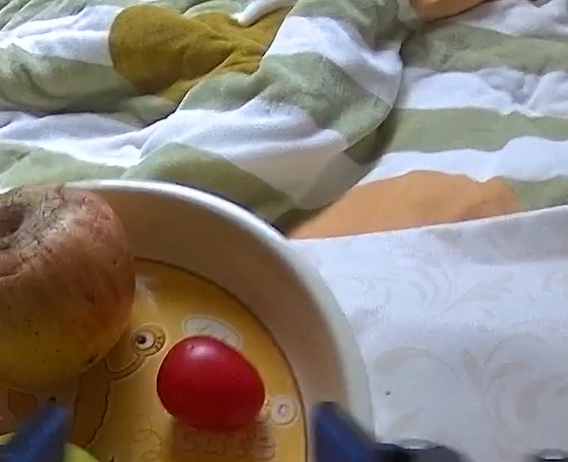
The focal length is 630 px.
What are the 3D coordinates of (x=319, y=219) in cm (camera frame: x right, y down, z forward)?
(2.6, -0.9, 46.9)

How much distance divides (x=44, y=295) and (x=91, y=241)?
0.023 meters

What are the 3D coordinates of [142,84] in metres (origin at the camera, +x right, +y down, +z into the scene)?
(-0.134, -0.142, 0.592)

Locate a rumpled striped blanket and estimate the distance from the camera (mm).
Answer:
(262, 64), 504 mm

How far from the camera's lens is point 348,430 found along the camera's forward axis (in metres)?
0.113

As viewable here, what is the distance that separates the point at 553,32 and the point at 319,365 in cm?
58.4

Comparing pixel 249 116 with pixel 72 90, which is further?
pixel 72 90

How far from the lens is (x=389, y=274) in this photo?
254mm

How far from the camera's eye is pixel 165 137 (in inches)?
19.50

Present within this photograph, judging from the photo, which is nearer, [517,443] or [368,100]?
[517,443]

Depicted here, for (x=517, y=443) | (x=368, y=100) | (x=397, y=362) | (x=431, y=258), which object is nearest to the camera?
(x=517, y=443)

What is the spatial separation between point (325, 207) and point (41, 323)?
1.059 feet

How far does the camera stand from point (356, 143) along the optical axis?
0.512m

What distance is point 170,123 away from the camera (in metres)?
0.510

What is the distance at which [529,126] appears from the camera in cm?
52.7

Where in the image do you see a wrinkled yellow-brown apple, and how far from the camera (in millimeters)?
(31, 286), 175 millimeters

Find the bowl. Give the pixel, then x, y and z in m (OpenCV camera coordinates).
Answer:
[326, 307], at (0.013, 0.023, 0.196)

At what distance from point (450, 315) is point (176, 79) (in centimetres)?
42.6

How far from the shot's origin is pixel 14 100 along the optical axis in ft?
1.976

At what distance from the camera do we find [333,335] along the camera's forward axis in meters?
0.191
